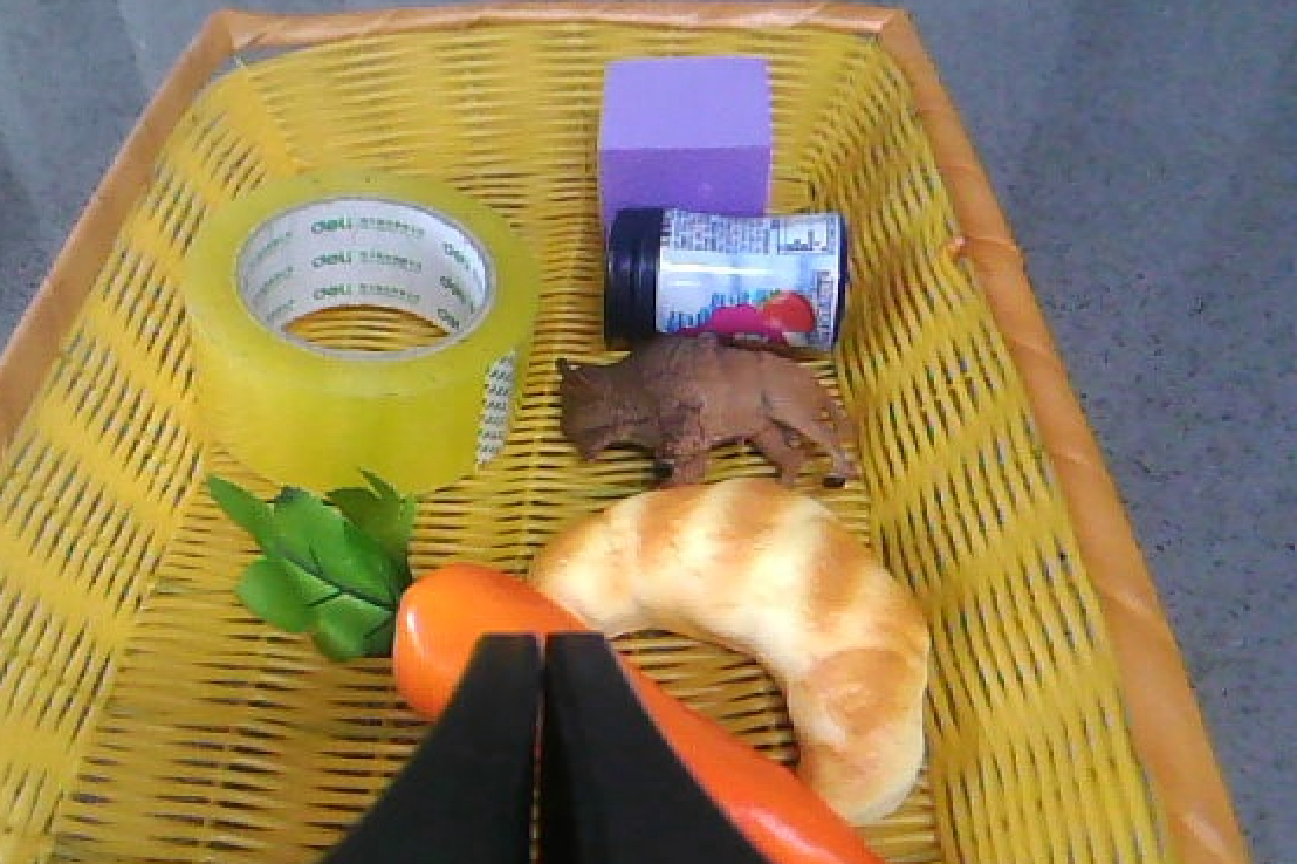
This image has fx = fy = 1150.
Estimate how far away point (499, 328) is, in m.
0.351
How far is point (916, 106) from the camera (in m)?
0.415
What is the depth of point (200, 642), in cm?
32.4
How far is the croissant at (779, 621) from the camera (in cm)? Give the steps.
Physical size ≈ 9.8 cm
Edges: (618, 502), (924, 729)
Apparent size = sqrt((924 - 618)^2 + (729 - 502)^2) = 381 px
Depth = focal length * physical size / apparent size = 1150 * 9.8 / 381 = 29.6 cm
